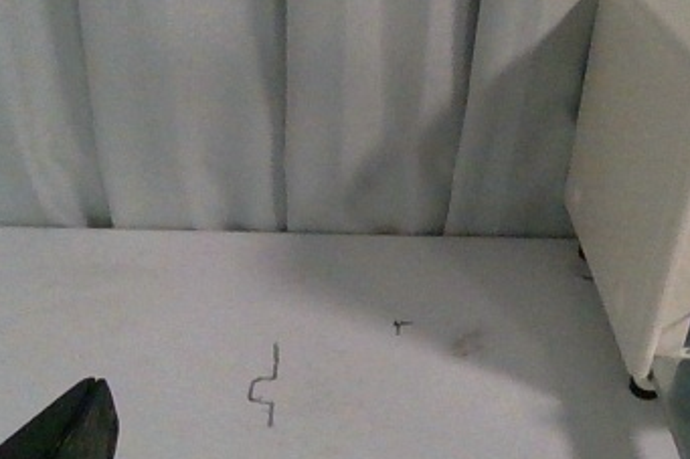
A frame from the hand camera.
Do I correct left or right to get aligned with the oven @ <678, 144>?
Right
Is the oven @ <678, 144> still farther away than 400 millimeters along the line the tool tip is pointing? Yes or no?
No
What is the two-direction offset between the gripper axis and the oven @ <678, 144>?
Right: 149 millimeters; down: 95 millimeters
